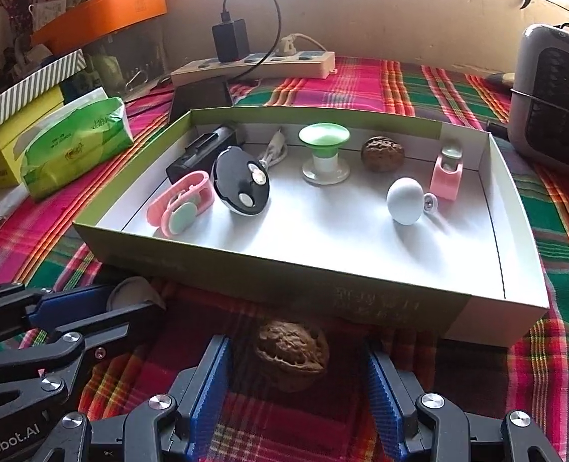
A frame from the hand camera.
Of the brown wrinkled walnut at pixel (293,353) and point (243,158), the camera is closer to the brown wrinkled walnut at pixel (293,353).
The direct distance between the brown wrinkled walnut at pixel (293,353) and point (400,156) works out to 148 millimeters.
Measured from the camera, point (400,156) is 190 millimeters away.
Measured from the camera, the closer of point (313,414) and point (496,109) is point (313,414).
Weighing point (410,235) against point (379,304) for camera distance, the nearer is point (379,304).
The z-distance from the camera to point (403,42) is 445 millimeters.
